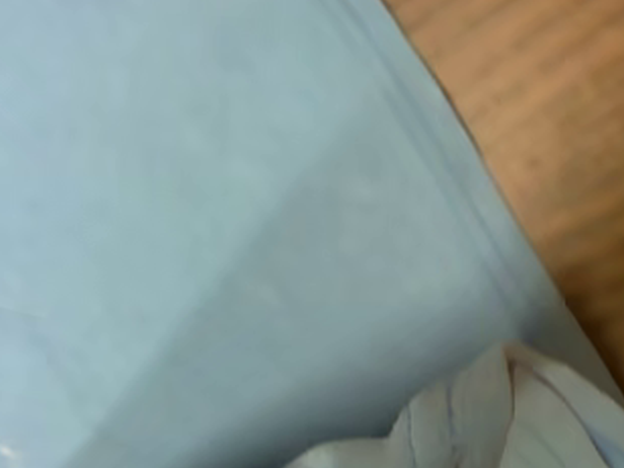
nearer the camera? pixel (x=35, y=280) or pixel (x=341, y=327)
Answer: pixel (x=341, y=327)
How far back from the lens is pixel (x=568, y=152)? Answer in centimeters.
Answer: 18.0 centimeters
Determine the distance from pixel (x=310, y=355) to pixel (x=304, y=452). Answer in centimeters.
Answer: 3.4 centimeters
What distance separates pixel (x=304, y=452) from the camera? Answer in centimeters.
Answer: 21.9 centimeters
